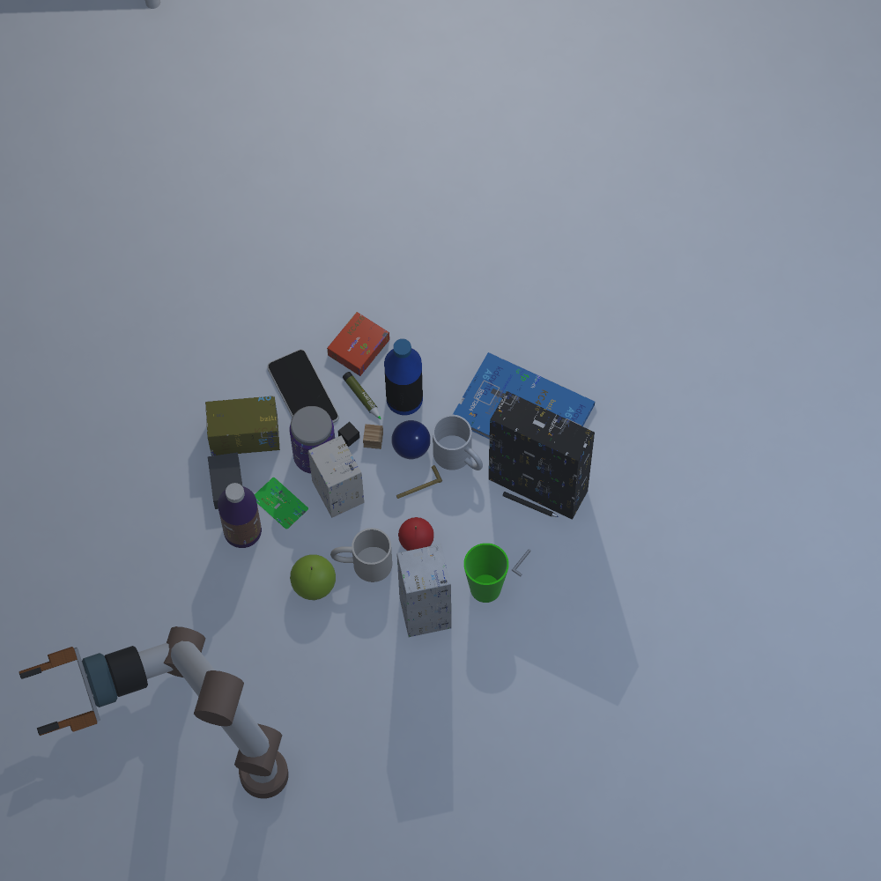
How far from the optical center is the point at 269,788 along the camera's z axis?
4.033 m

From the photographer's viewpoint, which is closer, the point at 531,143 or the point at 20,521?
the point at 20,521

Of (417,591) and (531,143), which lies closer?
(417,591)

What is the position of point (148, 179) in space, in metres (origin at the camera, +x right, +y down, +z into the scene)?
(-0.527, -0.471, 4.547)

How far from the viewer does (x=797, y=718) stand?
411.3 cm

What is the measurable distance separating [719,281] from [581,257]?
24.8 centimetres

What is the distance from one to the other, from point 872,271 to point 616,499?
2.095 feet

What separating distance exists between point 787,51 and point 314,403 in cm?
112.1

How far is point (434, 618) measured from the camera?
13.531ft

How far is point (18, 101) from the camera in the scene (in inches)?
181.78

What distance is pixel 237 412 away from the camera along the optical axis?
13.989 feet

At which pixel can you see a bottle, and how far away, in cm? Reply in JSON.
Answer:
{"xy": [403, 378], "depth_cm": 421.8}

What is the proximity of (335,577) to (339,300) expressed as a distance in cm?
54.1

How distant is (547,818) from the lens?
4.046 metres

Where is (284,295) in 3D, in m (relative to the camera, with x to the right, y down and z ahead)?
(-0.276, -0.256, 4.446)

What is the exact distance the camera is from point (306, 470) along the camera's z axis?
4290 mm

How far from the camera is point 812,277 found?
4.454m

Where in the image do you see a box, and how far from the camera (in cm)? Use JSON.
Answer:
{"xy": [336, 476], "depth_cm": 416.0}

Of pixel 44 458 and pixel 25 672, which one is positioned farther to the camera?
pixel 44 458
